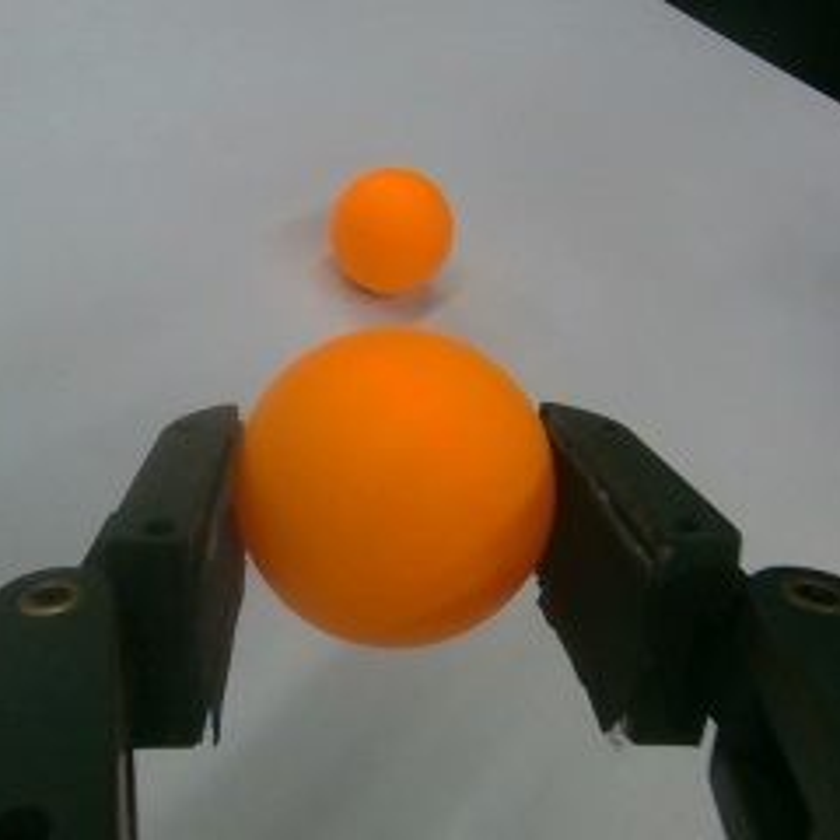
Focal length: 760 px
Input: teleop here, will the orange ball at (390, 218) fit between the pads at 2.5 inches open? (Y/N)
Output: Y.
